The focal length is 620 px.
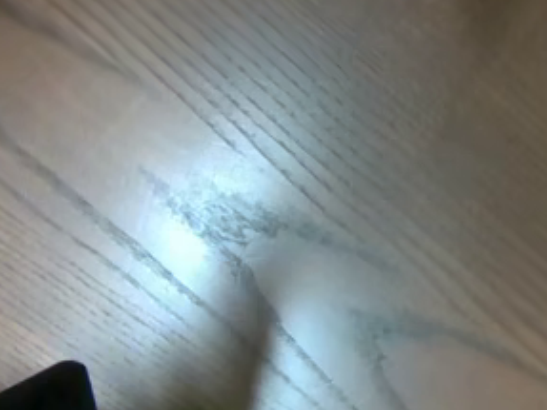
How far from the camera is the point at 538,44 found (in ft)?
0.83

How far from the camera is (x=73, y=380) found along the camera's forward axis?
9.8cm

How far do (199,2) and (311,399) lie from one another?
0.673 feet

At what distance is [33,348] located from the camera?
0.35 meters

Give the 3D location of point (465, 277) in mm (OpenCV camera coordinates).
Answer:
(94, 36, 294)

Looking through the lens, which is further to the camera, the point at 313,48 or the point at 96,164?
the point at 96,164

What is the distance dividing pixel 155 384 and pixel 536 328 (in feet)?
0.66

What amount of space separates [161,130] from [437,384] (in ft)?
0.61

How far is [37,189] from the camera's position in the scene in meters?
0.32

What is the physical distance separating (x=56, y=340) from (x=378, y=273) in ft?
0.56

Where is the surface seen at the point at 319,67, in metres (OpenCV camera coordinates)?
(0.021, -0.062, 0.277)

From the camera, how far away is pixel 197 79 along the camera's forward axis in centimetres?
29.0

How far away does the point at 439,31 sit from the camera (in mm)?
261

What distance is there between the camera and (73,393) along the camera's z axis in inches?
3.86

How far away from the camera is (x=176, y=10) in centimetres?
28.2

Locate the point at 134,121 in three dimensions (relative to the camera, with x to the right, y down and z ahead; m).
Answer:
(-0.063, -0.039, 0.302)

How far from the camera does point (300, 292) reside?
31.3cm

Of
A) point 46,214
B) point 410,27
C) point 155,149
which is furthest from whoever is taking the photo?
point 46,214

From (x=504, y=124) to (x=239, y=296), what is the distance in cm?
15.5

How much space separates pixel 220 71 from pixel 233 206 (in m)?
0.06

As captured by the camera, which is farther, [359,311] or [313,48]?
[359,311]

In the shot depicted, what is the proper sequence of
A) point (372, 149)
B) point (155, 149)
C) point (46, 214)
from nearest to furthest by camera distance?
point (372, 149)
point (155, 149)
point (46, 214)

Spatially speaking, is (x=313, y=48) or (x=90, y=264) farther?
(x=90, y=264)
